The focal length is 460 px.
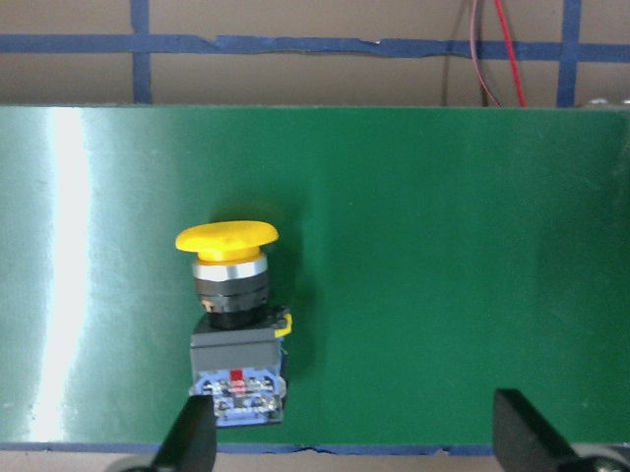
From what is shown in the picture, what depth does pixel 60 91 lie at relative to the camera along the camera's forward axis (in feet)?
0.837

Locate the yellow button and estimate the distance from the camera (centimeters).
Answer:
(230, 324), 17.6 centimeters

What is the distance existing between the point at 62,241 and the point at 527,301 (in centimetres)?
20.6

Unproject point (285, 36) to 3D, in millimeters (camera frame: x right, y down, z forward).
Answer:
(-17, -110, 252)

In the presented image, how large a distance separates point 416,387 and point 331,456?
0.383 feet

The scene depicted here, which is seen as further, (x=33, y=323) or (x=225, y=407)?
(x=33, y=323)

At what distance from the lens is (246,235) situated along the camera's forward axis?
17.6cm

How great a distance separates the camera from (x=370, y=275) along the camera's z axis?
0.202 meters

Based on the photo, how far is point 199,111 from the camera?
7.57 inches

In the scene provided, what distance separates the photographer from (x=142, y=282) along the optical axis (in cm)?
20.1

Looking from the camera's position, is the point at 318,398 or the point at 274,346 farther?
the point at 318,398

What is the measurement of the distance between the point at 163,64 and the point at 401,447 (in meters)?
0.270

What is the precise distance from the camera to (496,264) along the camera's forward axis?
20.1 centimetres

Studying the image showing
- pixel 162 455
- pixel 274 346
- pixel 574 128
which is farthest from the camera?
pixel 574 128

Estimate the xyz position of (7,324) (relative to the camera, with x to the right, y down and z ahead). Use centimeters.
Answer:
(-13.8, 4.0, 20.3)

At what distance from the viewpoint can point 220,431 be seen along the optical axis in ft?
0.677

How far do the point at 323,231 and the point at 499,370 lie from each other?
0.333 ft

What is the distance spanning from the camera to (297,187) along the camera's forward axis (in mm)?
197
